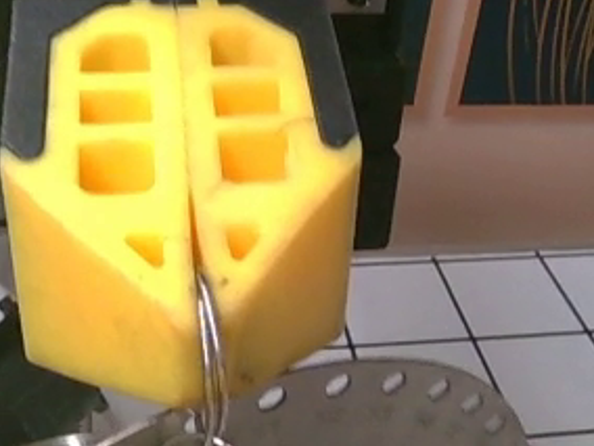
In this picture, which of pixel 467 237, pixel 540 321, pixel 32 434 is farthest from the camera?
pixel 467 237

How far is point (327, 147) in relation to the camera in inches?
4.60

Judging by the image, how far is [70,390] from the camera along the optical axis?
42.6cm

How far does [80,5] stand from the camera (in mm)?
133

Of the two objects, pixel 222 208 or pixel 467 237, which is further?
pixel 467 237

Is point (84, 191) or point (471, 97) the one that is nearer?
point (84, 191)

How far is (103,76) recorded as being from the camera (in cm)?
12.1

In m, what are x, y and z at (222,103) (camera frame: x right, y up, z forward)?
(-0.011, 0.018, 0.123)

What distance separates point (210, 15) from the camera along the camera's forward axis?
134 millimetres

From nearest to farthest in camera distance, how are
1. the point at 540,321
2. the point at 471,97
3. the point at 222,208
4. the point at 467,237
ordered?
the point at 222,208
the point at 540,321
the point at 471,97
the point at 467,237

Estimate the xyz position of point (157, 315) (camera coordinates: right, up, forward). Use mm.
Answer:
(-17, -11, 99)

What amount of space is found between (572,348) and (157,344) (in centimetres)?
62.2

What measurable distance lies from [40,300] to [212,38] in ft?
0.161

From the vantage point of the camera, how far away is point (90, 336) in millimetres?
109

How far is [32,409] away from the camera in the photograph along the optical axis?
0.407 meters

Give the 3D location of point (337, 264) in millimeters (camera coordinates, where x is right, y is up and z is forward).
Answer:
(6, -6, 119)

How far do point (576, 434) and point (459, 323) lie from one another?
12.9 centimetres

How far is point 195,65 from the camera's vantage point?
125 millimetres

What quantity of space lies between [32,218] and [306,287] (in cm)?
3.7

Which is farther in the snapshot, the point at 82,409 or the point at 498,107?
the point at 498,107

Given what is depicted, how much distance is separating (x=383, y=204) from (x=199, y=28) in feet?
0.223

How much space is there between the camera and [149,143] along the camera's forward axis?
4.46 inches
